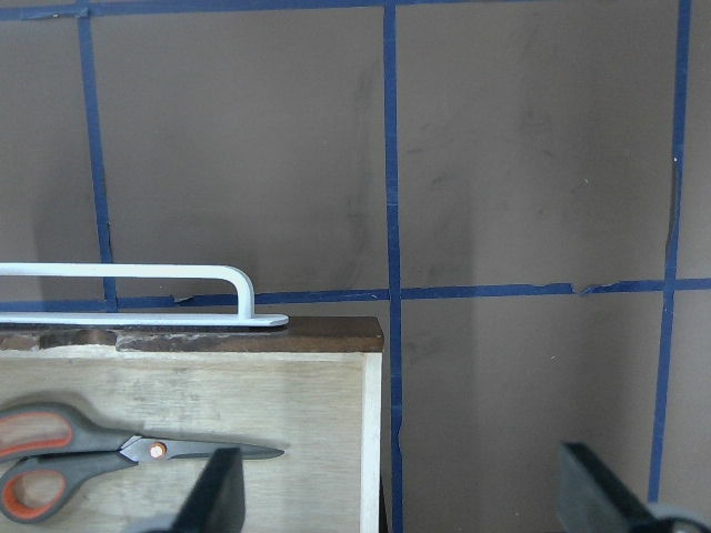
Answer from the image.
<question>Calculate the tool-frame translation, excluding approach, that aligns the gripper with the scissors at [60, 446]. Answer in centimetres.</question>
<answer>20.3 left / 7.2 down</answer>
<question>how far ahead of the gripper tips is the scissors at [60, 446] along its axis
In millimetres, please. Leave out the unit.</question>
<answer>163</answer>
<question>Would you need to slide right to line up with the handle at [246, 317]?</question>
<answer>No.</answer>
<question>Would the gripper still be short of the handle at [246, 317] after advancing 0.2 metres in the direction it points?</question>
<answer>No.</answer>
